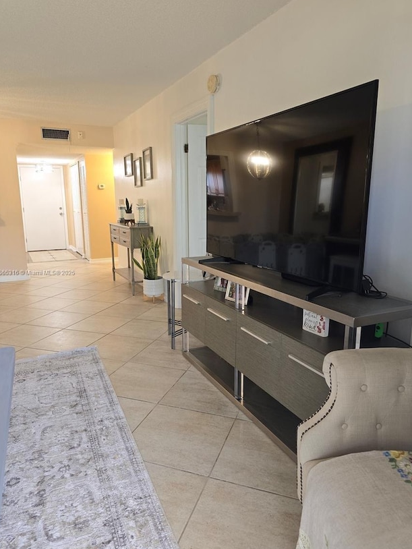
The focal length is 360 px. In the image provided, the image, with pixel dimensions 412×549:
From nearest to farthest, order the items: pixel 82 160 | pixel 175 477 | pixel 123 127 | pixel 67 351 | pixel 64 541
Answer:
pixel 64 541 < pixel 175 477 < pixel 67 351 < pixel 123 127 < pixel 82 160

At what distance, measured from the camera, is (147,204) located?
4746 millimetres

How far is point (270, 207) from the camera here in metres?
1.92

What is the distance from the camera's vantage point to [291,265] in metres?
1.78

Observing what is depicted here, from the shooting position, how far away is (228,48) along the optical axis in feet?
8.90

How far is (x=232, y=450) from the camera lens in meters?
1.76

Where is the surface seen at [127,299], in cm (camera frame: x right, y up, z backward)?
(-96, -31, -442)

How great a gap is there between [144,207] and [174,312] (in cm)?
221

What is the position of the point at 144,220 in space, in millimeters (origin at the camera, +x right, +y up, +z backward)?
(-805, 711, -4762)

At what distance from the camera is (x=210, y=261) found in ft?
8.06

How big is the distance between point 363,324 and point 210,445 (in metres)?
1.00

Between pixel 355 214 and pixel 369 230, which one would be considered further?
pixel 369 230

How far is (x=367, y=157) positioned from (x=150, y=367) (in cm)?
196

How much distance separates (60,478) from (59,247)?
8.40 m

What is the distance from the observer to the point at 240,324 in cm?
199

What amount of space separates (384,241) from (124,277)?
397 cm

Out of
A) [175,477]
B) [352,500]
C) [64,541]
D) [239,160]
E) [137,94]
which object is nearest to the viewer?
[352,500]

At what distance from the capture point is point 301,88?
2.07 metres

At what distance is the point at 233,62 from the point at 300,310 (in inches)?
75.2

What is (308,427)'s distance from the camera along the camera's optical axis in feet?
3.87

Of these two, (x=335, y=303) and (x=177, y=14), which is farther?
(x=177, y=14)

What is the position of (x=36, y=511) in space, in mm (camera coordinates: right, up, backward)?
(-651, -912, -1400)

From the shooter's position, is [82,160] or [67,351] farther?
[82,160]
